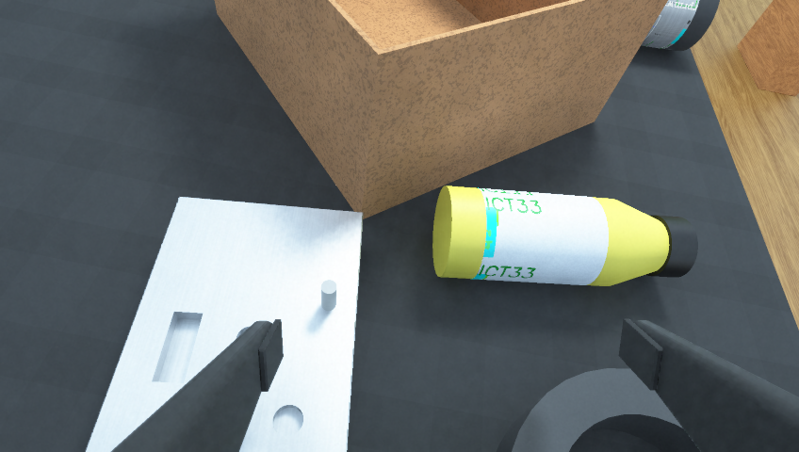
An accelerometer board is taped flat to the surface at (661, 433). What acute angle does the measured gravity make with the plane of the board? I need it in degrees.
0

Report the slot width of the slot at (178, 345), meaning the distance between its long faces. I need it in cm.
1

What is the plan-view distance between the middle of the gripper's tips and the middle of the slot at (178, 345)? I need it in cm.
9

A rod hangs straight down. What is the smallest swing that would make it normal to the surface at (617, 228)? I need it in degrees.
18

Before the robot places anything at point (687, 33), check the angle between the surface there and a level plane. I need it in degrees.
84

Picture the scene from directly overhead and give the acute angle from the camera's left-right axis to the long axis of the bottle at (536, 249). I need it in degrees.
1

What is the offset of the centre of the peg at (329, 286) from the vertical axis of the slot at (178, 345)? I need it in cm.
5

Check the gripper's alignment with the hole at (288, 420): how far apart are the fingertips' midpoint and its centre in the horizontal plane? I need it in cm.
5

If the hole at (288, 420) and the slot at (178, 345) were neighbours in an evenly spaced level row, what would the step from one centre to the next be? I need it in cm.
5

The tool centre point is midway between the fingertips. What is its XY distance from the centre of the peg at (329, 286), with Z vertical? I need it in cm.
5

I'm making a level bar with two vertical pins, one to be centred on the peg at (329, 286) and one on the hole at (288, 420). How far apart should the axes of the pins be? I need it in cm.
4

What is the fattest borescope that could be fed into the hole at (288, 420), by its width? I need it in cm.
1

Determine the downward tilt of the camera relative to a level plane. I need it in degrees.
53

